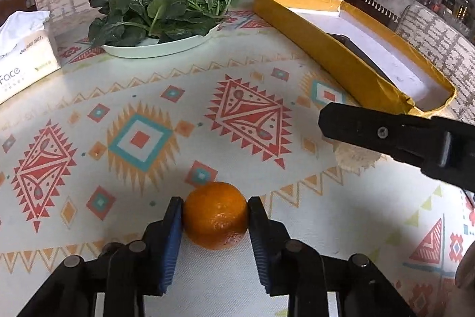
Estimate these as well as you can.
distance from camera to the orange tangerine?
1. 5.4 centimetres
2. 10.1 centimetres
2
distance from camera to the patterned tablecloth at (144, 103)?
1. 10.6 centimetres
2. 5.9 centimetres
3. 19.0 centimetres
3
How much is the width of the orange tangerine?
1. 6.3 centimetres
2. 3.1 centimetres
2
